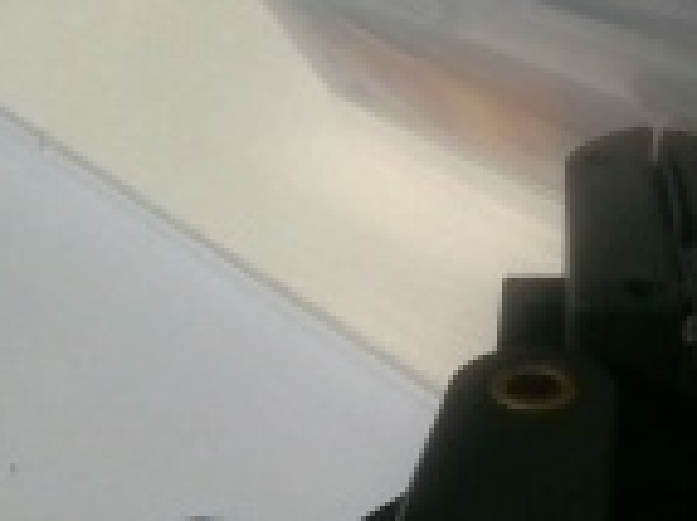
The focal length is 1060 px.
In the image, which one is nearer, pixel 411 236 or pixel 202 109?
pixel 411 236

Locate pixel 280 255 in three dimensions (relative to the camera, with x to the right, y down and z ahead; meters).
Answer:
(-0.010, -0.001, 0.177)

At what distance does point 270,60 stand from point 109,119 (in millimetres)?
33

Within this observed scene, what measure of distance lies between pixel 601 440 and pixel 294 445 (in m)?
0.110

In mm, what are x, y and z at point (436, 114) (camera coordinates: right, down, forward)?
(14, -22, 162)

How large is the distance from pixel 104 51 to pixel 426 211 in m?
0.088

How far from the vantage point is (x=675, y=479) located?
0.079 metres

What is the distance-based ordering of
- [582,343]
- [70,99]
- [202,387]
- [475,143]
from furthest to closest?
[70,99] → [202,387] → [475,143] → [582,343]

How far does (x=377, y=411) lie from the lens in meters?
0.170

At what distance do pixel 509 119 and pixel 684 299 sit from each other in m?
0.064

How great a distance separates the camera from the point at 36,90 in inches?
8.82

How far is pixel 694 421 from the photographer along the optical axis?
77mm

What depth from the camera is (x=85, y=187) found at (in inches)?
8.85

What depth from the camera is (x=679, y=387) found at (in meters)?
0.077

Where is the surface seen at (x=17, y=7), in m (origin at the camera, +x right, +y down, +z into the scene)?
(-0.070, -0.055, 0.242)

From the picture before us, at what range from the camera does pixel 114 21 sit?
22.6cm

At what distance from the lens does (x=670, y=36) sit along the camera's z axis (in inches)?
3.24

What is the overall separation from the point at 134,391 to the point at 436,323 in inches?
2.40

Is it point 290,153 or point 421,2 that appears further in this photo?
point 290,153

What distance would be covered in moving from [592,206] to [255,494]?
98mm

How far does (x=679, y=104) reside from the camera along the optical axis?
91 mm

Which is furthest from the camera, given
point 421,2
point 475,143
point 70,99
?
point 70,99

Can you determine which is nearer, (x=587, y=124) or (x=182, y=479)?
(x=587, y=124)
